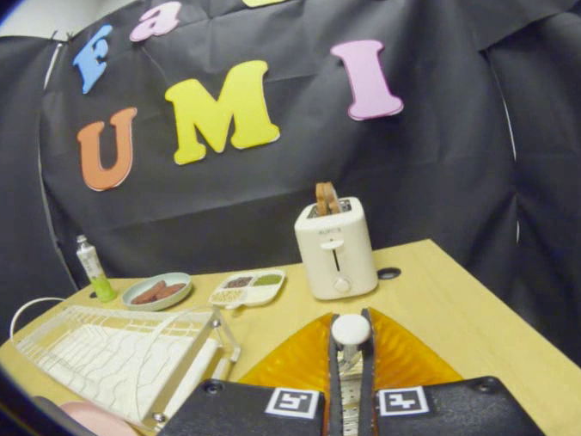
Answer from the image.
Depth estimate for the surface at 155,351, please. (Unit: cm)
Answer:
The surface at 155,351 sits about 35.2 cm away.
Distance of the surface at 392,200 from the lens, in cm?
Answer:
The surface at 392,200 sits about 76.3 cm away.
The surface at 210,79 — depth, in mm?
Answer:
That's 755 mm.
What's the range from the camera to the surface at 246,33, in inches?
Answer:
I'd say 28.0 in.
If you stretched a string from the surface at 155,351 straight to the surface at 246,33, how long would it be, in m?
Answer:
Somewhere around 0.995 m.
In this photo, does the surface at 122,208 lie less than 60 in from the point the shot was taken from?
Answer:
Yes
